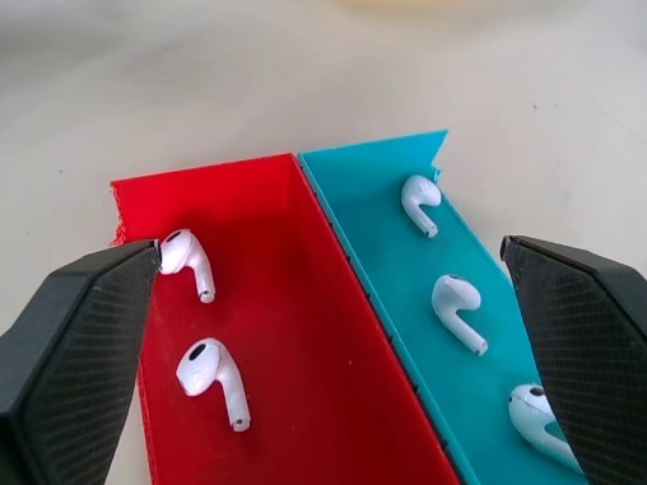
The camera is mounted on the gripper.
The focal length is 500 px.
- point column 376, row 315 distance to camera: 6.7 inches
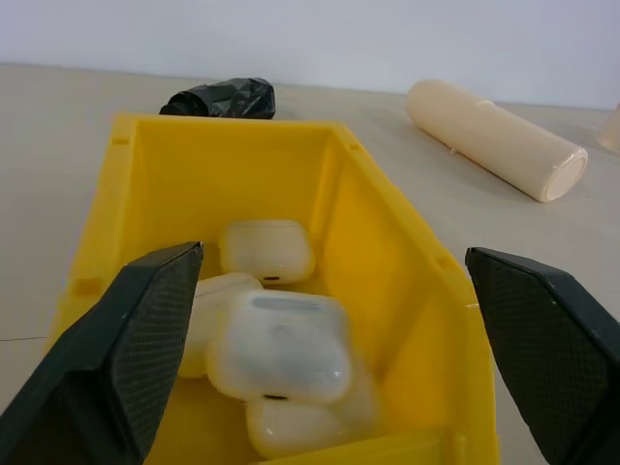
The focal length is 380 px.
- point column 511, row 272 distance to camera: 3.1 inches
